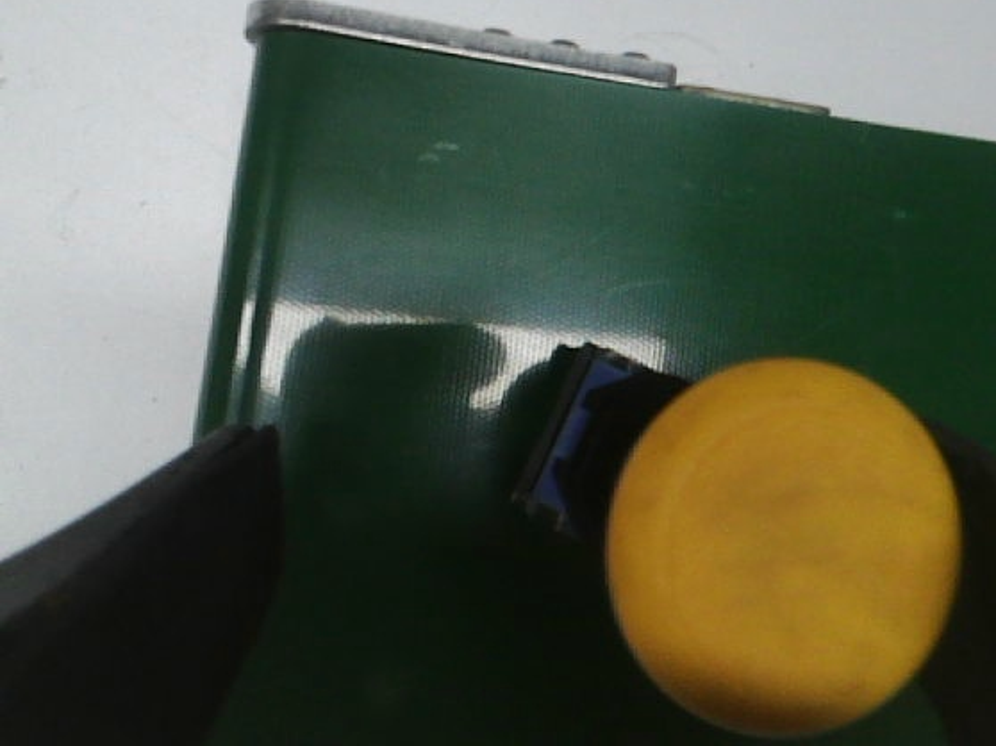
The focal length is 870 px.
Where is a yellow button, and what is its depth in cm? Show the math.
Location: (782, 527)
Endpoints: (607, 547), (959, 547)
Size in pixels = 959 - 607 = 352 px
Real size ≈ 3.8 cm
Depth = focal length × real size / size in pixels = 870 × 3.8 / 352 = 9.4 cm
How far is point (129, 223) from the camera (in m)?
0.218
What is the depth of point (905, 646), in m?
0.094
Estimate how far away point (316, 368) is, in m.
0.153
